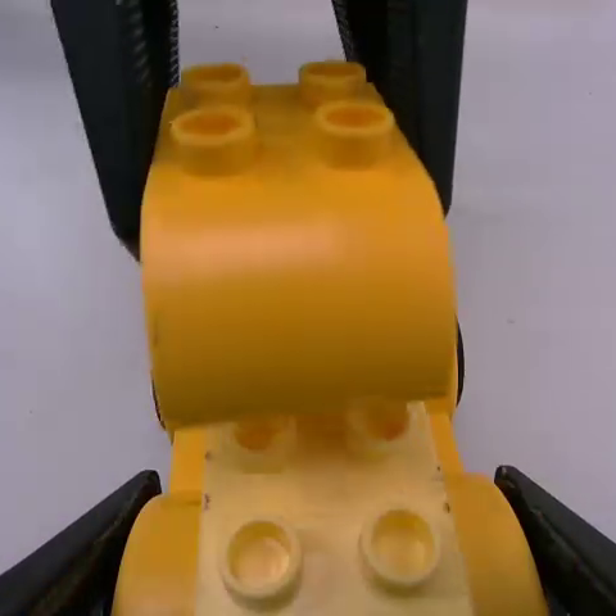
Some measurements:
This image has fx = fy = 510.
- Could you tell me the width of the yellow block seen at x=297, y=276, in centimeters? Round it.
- about 3 cm
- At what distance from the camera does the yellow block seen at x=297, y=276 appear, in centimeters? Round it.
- about 5 cm
